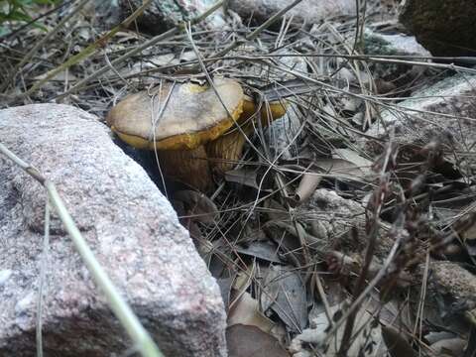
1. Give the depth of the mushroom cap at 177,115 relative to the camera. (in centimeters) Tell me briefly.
About 47.7 cm.
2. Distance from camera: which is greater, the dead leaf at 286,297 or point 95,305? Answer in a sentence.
The farther one is the dead leaf at 286,297.
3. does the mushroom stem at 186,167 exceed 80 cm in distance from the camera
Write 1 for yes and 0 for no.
0
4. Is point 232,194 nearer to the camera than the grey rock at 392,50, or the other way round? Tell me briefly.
Point 232,194, it seems.
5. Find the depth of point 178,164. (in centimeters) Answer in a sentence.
I'd estimate 51.4 cm.
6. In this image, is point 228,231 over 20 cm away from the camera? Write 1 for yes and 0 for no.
1
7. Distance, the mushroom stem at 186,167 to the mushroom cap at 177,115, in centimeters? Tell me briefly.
Best guess: 5.2 cm.
